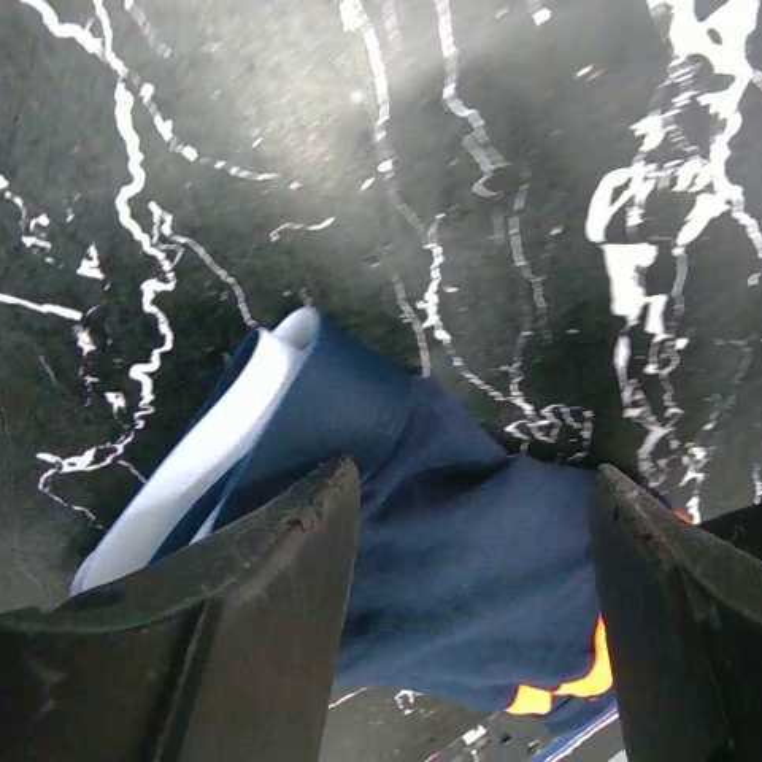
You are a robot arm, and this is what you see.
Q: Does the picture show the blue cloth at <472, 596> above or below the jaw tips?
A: below
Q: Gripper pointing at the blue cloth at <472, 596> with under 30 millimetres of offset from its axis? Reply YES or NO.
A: NO
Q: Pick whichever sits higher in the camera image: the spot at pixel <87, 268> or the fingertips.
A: the spot at pixel <87, 268>
